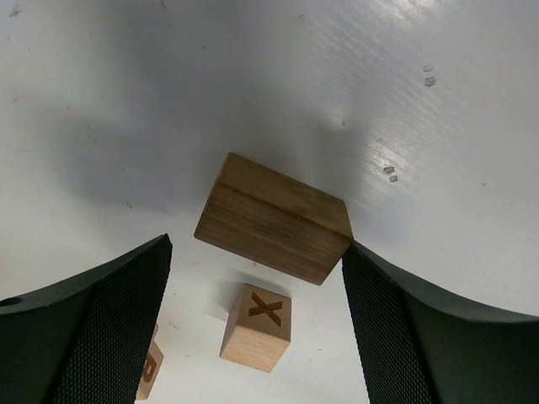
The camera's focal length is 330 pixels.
> If you measured from the camera, would the dark brown wood block or the X-marked cube near <258, 326> be closer?
The dark brown wood block
> What's the minimum gripper opening that fits around the dark brown wood block? A rough figure will do. Spell it out.
Forty millimetres
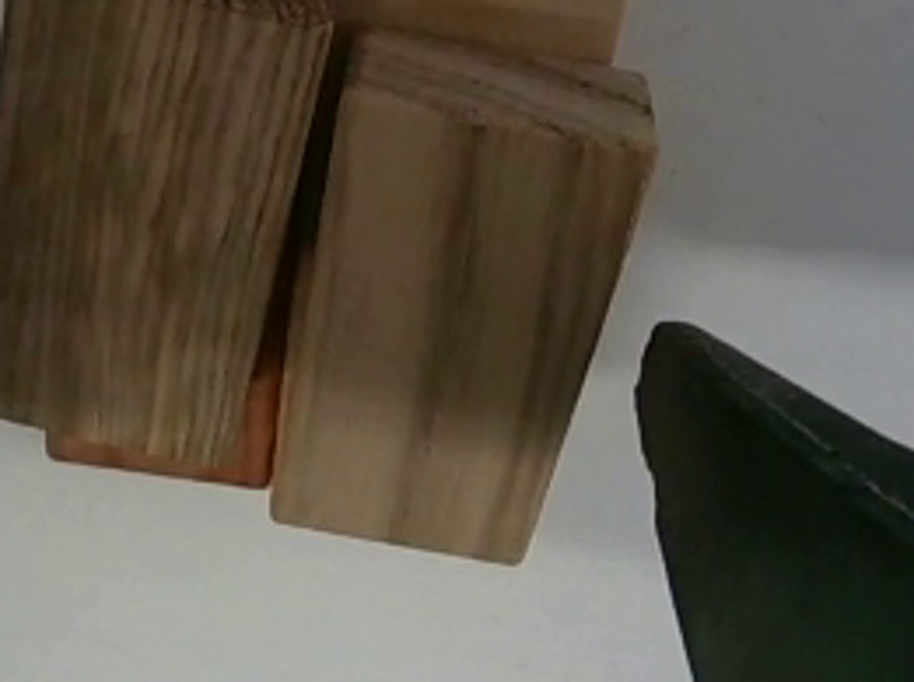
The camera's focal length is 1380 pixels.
> What's the minimum gripper opening that fits around the brown wood block near <485, 190>? A rough figure will do. Spell it out.
Thirty millimetres
